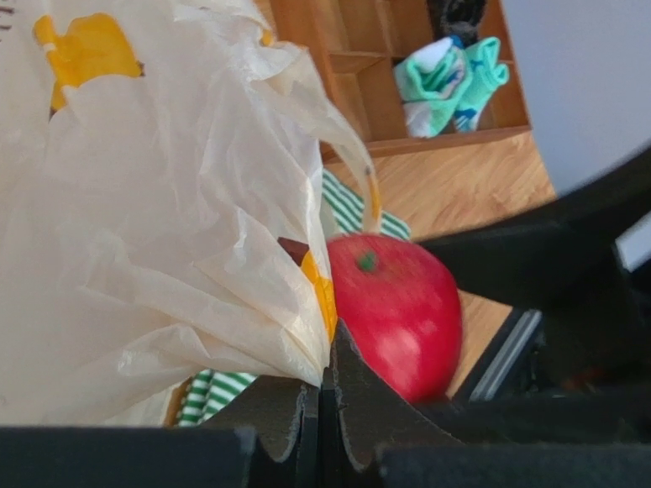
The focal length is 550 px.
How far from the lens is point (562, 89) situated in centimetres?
80.1

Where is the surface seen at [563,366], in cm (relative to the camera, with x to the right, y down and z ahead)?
(10.3, 5.3, 23.3)

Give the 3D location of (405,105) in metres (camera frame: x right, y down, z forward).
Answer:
(0.076, -0.133, 0.528)

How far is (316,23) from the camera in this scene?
471mm

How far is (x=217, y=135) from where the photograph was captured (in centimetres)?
13.0

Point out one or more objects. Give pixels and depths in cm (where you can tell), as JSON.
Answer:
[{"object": "apple", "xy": [395, 315], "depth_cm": 19.0}, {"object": "plastic bag", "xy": [31, 207]}]

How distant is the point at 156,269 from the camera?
12.0 centimetres

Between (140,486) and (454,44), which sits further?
(454,44)

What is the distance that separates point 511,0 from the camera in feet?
2.577

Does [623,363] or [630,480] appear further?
[623,363]

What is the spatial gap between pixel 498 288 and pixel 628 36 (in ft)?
2.098

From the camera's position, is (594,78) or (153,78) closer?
(153,78)

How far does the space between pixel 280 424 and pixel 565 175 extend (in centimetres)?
88.3

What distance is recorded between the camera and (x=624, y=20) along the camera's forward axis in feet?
2.339

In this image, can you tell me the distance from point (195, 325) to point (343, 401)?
39 millimetres

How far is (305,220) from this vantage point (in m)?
0.121

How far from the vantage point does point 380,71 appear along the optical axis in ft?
1.763
